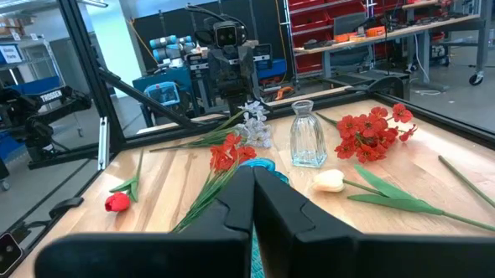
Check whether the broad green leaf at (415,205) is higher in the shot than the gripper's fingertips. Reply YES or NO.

NO

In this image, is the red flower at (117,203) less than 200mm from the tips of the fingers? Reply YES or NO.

NO

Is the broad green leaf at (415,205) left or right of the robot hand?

Right

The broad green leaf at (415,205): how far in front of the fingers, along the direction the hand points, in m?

0.175m

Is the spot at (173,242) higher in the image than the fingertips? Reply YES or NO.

NO

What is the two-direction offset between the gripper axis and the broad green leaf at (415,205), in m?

Right 0.213m; down 0.143m

